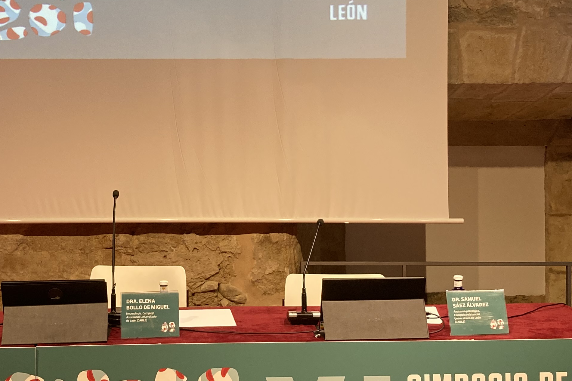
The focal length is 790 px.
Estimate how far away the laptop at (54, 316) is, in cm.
225.4
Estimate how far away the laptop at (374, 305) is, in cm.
226.0
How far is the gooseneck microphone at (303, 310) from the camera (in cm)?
246.3
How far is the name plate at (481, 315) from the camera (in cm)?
230.3
